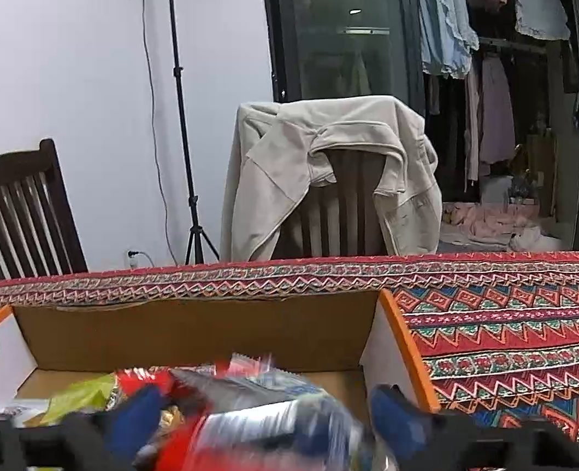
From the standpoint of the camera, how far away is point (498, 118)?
9.391 feet

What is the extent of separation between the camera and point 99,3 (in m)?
1.236

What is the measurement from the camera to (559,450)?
0.206 feet

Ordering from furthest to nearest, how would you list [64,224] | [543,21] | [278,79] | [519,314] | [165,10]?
[543,21]
[278,79]
[165,10]
[64,224]
[519,314]

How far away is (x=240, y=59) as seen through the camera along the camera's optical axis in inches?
65.14

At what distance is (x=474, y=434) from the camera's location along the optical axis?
2.96 inches

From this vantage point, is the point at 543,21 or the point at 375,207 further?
the point at 543,21

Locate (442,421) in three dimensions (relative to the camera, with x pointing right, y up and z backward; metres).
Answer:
(0.037, -0.042, -0.084)

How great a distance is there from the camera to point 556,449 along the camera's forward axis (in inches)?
2.52

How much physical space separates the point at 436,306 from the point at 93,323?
1.083 ft

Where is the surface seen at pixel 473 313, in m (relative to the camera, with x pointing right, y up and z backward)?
(0.189, -0.074, -0.379)

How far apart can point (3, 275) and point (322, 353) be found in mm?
779

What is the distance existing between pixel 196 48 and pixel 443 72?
4.833 feet

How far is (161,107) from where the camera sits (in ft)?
5.210

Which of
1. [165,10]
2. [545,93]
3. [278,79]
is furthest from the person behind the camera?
[545,93]

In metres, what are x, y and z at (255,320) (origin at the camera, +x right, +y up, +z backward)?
(-0.025, -0.063, -0.296)

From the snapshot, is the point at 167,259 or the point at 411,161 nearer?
the point at 411,161

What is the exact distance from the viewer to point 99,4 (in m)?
1.235

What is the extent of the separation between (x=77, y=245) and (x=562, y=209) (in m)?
3.635

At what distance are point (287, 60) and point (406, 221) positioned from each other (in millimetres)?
1078

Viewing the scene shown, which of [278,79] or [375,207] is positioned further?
[278,79]

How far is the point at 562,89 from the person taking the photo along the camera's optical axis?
2.923 metres
